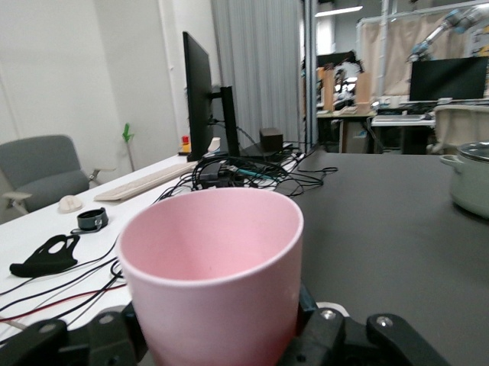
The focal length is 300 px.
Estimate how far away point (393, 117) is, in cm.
232.8
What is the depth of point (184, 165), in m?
1.329
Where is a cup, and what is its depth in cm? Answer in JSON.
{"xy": [209, 257], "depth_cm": 15.1}
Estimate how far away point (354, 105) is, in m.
2.831
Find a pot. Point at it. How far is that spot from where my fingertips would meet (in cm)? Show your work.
Where the fingertips would meet: at (228, 297), depth ≈ 16.4 cm
Pot: at (469, 187), depth ≈ 66.3 cm
Ahead = object depth - fingertip depth = 66.3 - 16.4 = 49.9 cm
Right of the fingertips ≈ 51.3 cm
Down from the fingertips ≈ -6.0 cm
Distance = √(ahead² + right² + down²) = √(49.9² + 51.3² + (-6.0)²) = 71.8 cm
